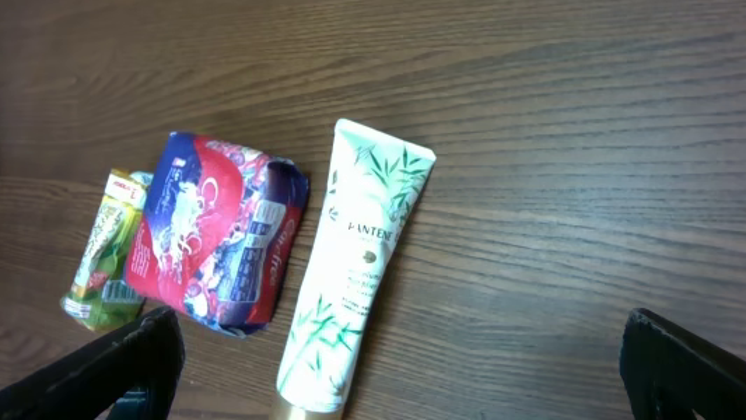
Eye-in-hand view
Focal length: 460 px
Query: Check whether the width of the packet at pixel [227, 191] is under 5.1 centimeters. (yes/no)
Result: No.
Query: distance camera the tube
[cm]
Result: 30.5
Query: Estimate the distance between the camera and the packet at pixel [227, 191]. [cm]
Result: 31.9
